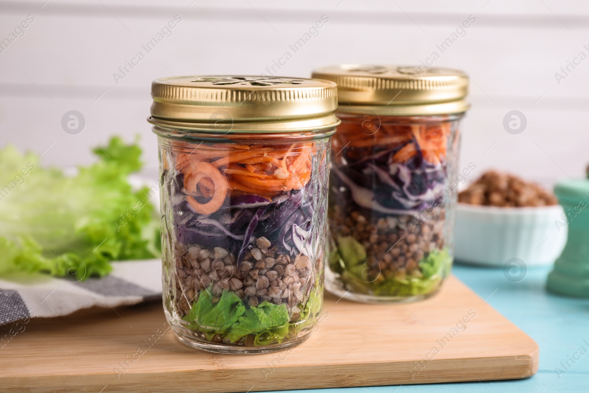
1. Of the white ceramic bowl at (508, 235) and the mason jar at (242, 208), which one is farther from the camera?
The white ceramic bowl
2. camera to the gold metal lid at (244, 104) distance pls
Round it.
42 centimetres
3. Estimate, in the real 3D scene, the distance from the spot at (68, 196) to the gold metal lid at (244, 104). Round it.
22 centimetres
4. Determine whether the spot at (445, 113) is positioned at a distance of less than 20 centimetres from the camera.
Nope
